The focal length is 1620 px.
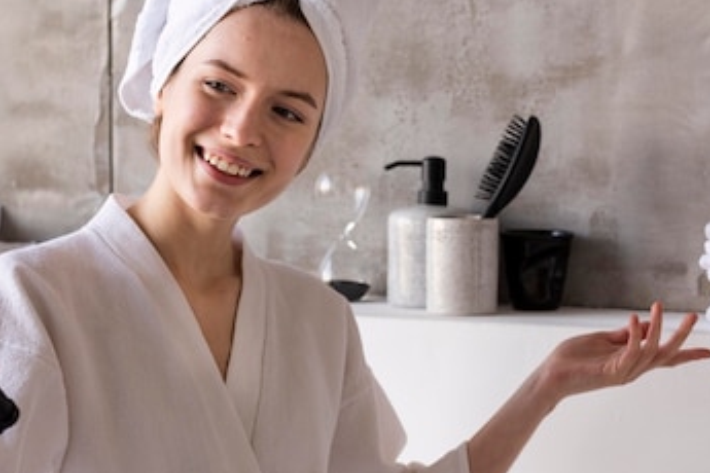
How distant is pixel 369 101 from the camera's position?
219cm

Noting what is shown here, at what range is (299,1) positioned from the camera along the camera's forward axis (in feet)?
4.64

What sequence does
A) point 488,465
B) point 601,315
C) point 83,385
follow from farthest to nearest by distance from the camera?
point 601,315 → point 488,465 → point 83,385

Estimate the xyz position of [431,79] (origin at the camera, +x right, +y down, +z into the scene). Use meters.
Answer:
(0.10, -0.21, 2.15)

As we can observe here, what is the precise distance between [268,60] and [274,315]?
0.89ft

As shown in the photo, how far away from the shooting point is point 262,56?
1.41 m

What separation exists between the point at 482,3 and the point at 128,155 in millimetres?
563

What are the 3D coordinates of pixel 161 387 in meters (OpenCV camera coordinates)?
(-0.17, 0.13, 1.41)

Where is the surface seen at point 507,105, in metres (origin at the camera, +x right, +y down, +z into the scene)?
(0.20, -0.17, 2.12)

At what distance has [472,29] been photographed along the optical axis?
213cm

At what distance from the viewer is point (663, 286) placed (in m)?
2.07

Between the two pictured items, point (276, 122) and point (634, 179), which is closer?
point (276, 122)

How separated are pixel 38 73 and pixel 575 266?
84cm

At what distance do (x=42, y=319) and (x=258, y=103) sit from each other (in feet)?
0.86

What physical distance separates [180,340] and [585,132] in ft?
2.68

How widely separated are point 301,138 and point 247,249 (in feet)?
0.54

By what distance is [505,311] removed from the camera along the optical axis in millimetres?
2079

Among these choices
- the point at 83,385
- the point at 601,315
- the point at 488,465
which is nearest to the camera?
the point at 83,385

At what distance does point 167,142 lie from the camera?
4.71 ft

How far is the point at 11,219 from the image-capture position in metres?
2.41

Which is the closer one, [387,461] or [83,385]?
[83,385]

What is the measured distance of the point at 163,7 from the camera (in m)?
1.49

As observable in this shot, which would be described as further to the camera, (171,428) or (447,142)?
(447,142)
